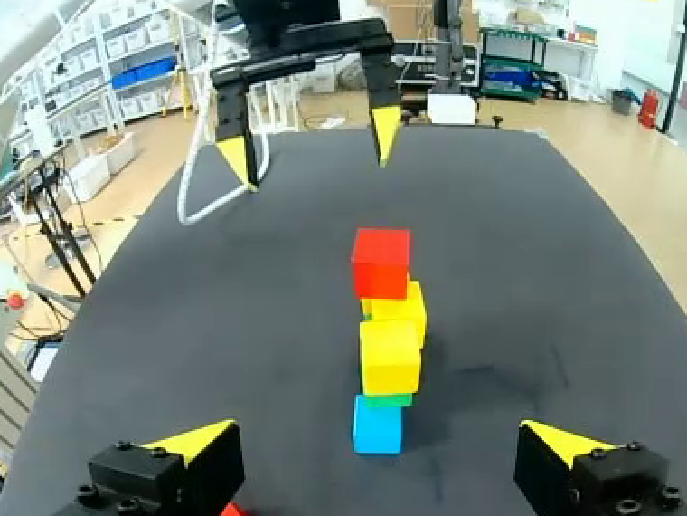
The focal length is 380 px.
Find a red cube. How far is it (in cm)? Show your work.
Location: (378, 259)
Edges: (380, 229), (380, 297)
Span in the image = 297 - 229 = 68 px
Actual span: about 3.9 cm
Depth = focal length * actual span / span in the image = 380 * 3.9 / 68 = 21.8 cm
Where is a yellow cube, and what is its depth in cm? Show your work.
Location: (391, 355)
Edges: (390, 321), (390, 393)
Span in the image = 393 - 321 = 72 px
Actual span: about 3.9 cm
Depth = focal length * actual span / span in the image = 380 * 3.9 / 72 = 20.6 cm
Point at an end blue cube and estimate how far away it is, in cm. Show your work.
Location: (375, 424)
Edges: (353, 424), (400, 424)
Span in the image = 400 - 353 = 47 px
Actual span: about 2.9 cm
Depth = focal length * actual span / span in the image = 380 * 2.9 / 47 = 23.4 cm
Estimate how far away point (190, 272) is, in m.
0.377
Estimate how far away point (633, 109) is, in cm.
362.6
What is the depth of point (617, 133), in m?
2.992
